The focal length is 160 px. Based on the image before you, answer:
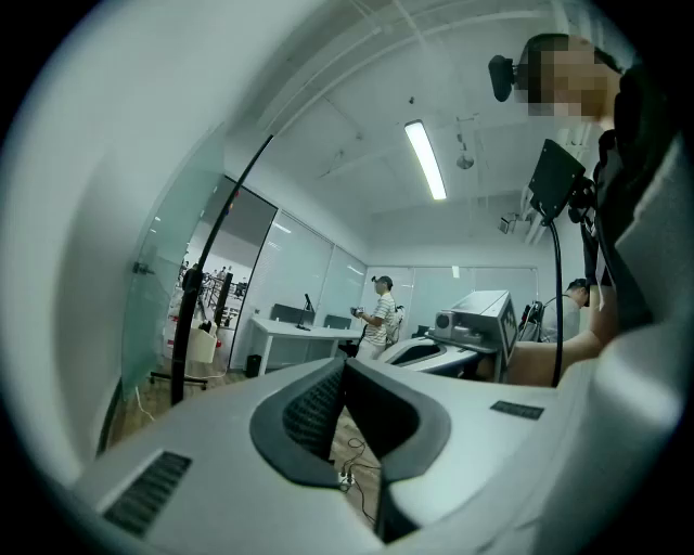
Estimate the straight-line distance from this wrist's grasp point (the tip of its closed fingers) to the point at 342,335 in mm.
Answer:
2637

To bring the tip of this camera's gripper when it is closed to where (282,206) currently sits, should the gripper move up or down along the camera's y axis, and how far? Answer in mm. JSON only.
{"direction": "up", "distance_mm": 1069}

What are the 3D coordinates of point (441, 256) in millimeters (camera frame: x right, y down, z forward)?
(1899, -381, 2977)

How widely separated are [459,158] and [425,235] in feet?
6.84

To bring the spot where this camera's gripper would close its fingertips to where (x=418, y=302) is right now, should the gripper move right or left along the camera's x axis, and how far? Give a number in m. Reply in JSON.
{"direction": "right", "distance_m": 1.390}

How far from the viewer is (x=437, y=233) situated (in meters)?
3.13

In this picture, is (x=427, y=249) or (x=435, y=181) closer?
(x=435, y=181)

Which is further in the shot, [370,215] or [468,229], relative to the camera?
[370,215]

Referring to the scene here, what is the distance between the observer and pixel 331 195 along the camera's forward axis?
2.95 meters

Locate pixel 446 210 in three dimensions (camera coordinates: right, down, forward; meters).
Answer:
(2.167, -1.408, 3.101)

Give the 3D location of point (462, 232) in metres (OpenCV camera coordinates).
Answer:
(2.320, -0.861, 2.818)

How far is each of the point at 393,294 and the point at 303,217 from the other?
2.33 metres

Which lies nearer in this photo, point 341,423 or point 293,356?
point 341,423

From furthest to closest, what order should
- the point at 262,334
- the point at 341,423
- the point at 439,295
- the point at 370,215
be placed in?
the point at 370,215 → the point at 439,295 → the point at 262,334 → the point at 341,423

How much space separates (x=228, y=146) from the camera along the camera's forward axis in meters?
1.50

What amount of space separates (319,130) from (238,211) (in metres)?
1.72

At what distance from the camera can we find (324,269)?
292.7 cm

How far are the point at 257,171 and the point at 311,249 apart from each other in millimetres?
1450

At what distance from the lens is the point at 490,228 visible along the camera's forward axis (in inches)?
98.65

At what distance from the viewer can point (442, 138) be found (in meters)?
1.67

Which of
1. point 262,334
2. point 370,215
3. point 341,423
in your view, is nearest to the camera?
point 341,423

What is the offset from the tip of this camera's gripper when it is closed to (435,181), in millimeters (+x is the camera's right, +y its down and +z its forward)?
(1069, -1194, 1570)

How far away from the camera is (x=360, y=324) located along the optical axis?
3616 millimetres

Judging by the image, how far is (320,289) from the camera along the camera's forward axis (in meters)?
2.87

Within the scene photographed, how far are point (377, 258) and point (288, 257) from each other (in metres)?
2.17

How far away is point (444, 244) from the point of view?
118.12 inches

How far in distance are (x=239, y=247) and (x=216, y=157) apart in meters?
1.54
